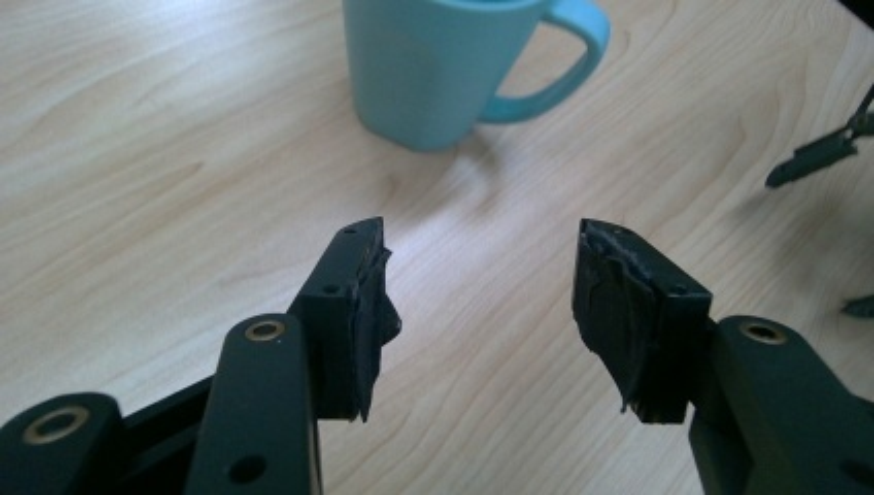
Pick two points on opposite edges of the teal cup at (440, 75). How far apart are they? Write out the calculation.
Real size ≈ 11.0 cm
Edges: (351, 75), (588, 75)
Size in pixels = 588 - 351 = 237 px
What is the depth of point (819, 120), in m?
0.33
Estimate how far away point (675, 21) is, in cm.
33.5
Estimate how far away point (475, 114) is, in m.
0.23
